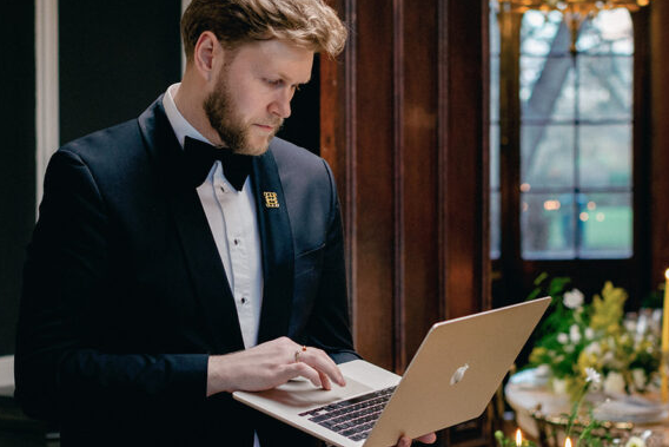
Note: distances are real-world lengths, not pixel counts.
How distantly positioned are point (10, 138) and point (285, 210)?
81.1 inches

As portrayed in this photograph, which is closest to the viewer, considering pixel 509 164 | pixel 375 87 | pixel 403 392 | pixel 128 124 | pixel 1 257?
pixel 403 392

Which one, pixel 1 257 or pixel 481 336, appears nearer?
pixel 481 336

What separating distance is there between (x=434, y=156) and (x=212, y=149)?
132 cm

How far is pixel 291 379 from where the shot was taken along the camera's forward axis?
165 cm

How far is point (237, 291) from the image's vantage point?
5.82ft

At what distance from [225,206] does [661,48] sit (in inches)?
239

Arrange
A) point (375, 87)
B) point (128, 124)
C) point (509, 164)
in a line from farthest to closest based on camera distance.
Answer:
1. point (509, 164)
2. point (375, 87)
3. point (128, 124)

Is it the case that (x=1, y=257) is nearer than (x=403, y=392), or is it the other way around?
(x=403, y=392)

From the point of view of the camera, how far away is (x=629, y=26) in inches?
292

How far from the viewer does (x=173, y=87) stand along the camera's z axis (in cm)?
187

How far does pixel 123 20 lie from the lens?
12.9 ft

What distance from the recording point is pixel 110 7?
12.8 ft

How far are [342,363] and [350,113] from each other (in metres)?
0.96

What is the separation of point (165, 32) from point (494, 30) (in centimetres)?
394

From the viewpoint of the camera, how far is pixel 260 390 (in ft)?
5.32

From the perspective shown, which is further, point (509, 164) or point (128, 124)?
point (509, 164)

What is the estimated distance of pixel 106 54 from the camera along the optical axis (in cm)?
391

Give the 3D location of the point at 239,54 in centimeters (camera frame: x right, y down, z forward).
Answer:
(-14, -25, 171)

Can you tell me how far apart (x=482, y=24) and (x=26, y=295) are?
1.78 metres

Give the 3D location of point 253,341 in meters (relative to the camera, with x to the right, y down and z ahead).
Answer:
(-0.12, 0.18, 1.77)

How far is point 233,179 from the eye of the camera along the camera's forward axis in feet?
5.87

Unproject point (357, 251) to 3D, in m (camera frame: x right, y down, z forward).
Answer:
(0.06, 0.07, 2.76)
